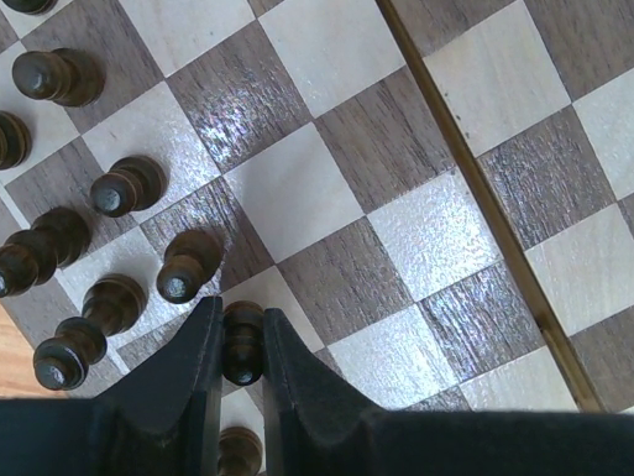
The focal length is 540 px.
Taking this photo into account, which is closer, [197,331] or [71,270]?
[197,331]

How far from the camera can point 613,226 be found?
0.16m

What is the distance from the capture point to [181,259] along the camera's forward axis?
0.14 metres

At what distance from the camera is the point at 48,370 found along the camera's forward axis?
0.374ft

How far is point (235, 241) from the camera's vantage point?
0.513 ft

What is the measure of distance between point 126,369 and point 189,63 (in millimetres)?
97

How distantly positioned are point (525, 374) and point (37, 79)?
159mm

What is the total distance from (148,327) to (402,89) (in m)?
0.10

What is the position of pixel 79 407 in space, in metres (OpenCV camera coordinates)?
(-0.016, 0.011, 0.033)

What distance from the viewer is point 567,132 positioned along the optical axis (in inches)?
6.02

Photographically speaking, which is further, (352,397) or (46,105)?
(46,105)

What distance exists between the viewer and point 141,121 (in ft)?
0.48

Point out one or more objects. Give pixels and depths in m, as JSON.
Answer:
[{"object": "square", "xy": [441, 233], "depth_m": 0.158}, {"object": "dark pawn", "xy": [244, 343], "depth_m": 0.134}]

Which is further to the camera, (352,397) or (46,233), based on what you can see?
(46,233)

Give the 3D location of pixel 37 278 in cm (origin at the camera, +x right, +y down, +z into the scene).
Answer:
(-7.0, 1.0, 12.6)

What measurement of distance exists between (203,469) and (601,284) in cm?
13.0

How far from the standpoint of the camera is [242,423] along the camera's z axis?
6.79 inches

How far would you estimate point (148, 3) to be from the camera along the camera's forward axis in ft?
0.46
